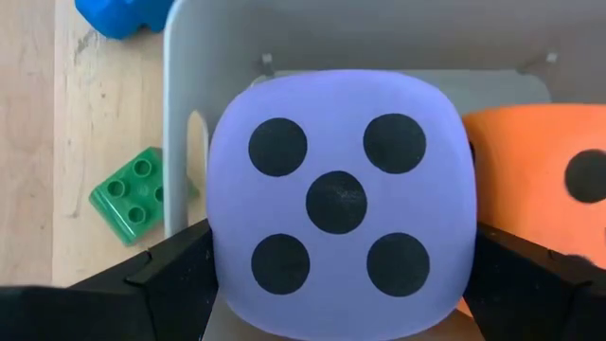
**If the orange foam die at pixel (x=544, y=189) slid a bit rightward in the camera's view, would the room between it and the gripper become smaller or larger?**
Larger

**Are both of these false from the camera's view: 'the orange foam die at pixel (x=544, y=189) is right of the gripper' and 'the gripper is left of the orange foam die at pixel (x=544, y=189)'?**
No

